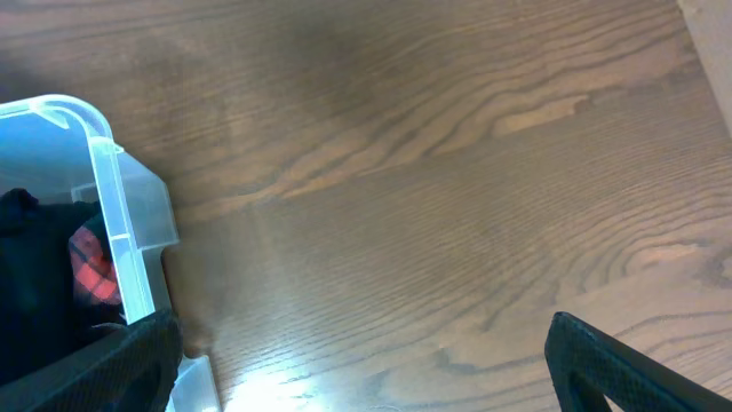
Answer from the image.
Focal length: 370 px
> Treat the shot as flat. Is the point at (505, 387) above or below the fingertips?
Below
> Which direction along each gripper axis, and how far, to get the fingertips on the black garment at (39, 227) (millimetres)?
Left: 215 mm, down: 44 mm, forward: 142 mm
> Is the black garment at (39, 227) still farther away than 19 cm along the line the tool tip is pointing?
Nope
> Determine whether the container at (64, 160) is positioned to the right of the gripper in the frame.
Nope
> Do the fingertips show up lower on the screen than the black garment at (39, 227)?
Yep
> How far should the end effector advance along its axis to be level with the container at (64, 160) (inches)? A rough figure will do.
~7 in
